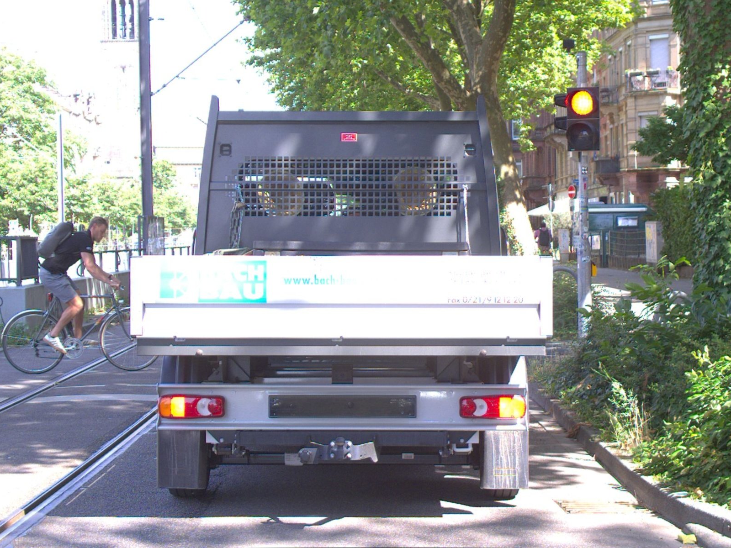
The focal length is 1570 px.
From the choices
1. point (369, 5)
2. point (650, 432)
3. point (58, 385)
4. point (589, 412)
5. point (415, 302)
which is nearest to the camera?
point (415, 302)

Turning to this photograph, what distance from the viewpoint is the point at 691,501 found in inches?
325

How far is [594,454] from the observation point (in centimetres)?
1080

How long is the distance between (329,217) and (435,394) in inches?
89.9

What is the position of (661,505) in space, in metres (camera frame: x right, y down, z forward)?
(1.65, 1.28, 8.72)

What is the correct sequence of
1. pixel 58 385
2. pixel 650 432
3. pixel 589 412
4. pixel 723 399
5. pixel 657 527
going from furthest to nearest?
pixel 58 385
pixel 589 412
pixel 650 432
pixel 723 399
pixel 657 527

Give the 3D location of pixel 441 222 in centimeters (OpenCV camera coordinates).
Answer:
(49, -33, 1008)

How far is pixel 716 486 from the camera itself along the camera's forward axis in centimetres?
851

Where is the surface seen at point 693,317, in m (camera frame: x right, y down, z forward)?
(2.53, 0.34, 12.07)

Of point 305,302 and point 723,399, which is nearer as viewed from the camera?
point 305,302

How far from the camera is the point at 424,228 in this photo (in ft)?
33.2

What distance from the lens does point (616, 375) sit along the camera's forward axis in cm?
1242

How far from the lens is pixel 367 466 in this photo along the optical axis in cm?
878

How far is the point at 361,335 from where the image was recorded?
7682 mm

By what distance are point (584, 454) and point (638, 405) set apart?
0.90m

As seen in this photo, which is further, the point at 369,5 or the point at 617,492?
the point at 369,5

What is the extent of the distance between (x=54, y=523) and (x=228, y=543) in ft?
3.51

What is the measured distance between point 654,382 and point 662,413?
0.48m

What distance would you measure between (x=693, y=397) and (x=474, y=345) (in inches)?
129

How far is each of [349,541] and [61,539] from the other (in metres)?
1.44

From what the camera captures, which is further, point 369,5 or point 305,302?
point 369,5

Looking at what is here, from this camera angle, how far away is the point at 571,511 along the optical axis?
28.6 ft

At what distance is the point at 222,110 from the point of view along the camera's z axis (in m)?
9.96
